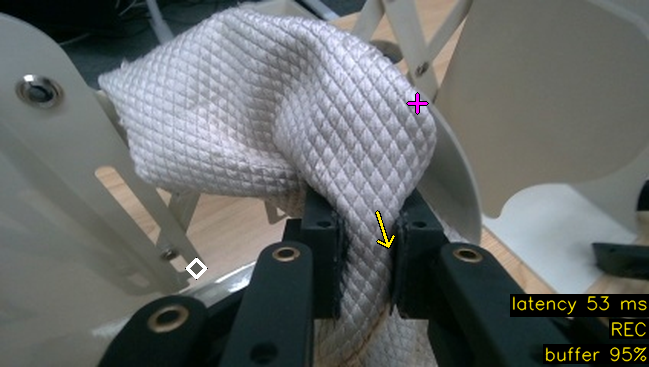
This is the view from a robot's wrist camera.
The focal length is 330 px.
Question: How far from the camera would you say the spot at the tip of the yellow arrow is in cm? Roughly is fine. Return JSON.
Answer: {"answer_cm": 8}

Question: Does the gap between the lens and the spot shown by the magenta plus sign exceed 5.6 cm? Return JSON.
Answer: {"answer": true}

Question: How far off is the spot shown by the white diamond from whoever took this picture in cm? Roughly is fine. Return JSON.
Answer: {"answer_cm": 20}

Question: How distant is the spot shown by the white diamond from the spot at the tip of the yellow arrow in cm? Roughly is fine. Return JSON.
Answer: {"answer_cm": 15}

